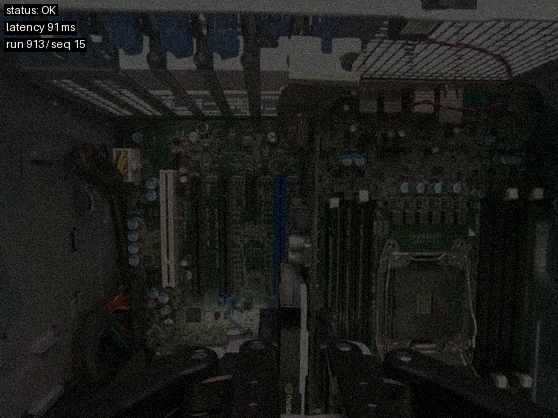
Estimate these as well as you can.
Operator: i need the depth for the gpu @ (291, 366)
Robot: Its depth is about 12.4 centimetres.
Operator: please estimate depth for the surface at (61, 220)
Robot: 19.0 centimetres or so.
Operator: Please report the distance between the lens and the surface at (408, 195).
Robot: Its depth is about 26.6 centimetres.
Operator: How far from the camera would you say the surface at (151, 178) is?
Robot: I'd say 25.2 centimetres.
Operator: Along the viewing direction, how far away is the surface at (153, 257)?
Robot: Somewhere near 25.9 centimetres.
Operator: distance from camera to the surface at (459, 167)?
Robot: Somewhere near 26.7 centimetres.
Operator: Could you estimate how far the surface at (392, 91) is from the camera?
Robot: 24.2 centimetres or so.
